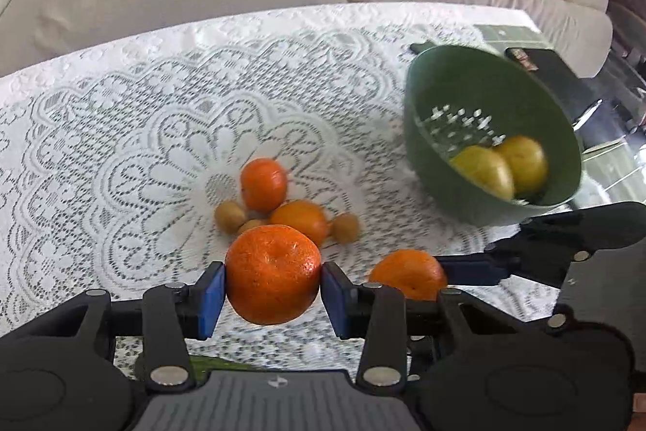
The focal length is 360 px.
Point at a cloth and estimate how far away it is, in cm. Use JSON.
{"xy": [82, 170], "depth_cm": 33.5}
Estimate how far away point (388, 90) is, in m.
0.40
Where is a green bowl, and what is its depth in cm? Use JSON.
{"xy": [464, 95], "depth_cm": 36.2}
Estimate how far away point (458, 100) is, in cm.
36.8
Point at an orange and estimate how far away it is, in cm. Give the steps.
Position in the image: (273, 264)
Endpoints: (273, 225), (273, 324)
Size in pixels = 324 - 225 = 99 px
Actual size: about 4.2 cm
Depth = focal length * actual size / size in pixels = 360 * 4.2 / 99 = 15.3 cm
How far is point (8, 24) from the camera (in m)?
0.52
